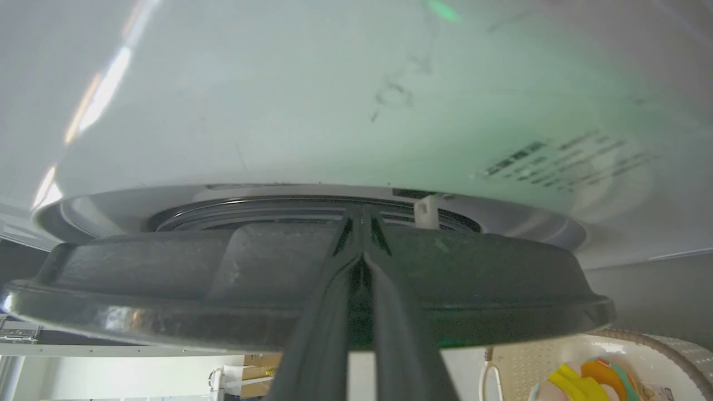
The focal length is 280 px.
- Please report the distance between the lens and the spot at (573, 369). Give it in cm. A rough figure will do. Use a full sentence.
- Seen from the camera, the spot at (573, 369) lies at a depth of 40 cm.
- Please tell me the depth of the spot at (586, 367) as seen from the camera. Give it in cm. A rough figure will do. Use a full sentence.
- The spot at (586, 367) lies at roughly 40 cm from the camera.
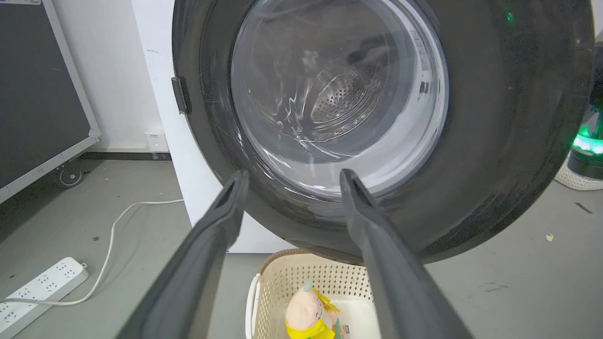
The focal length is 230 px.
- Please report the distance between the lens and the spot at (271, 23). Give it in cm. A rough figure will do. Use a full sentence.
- Seen from the camera, the spot at (271, 23) lies at a depth of 38 cm.
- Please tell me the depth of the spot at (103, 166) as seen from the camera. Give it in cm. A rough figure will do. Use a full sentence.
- The spot at (103, 166) lies at roughly 109 cm from the camera.
